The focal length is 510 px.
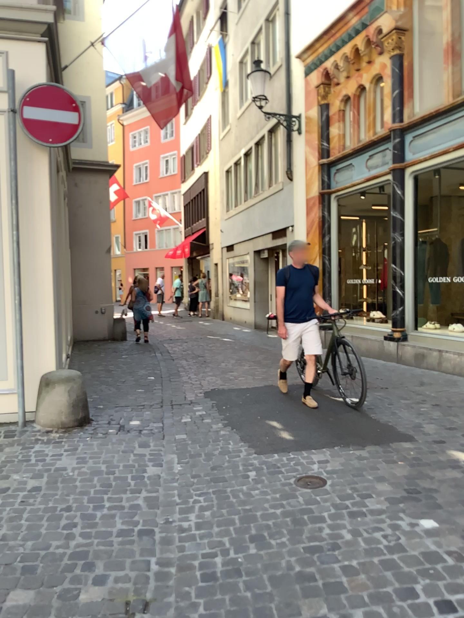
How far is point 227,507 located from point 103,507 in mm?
719

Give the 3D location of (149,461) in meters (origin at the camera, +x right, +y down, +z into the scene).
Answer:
(-0.60, 1.12, 3.71)

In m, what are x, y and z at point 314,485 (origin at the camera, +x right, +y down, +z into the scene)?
(0.51, 1.12, 3.21)

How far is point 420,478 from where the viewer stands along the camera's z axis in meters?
3.27

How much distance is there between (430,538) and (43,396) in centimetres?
332

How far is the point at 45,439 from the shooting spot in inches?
163

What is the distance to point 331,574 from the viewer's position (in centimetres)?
228

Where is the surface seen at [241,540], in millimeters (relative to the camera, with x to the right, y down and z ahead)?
(44, 1191, 2605)

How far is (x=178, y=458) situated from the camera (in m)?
3.76

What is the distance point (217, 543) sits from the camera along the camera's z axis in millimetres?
2590

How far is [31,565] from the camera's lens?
2402mm

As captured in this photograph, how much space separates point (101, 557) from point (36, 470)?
1.24 metres

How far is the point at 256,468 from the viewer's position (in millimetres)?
3533

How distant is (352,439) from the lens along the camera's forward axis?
4.05 m

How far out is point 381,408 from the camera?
4.93 m
